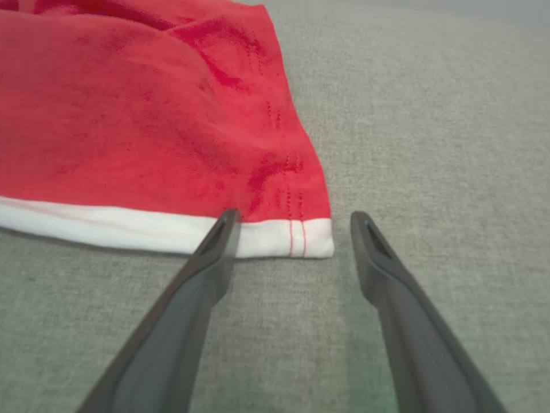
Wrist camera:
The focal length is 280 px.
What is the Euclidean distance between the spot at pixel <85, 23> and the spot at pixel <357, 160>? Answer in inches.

5.3

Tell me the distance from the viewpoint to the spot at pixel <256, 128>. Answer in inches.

5.3

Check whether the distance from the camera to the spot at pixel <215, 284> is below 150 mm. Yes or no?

yes

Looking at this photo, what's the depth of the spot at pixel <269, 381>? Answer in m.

0.086

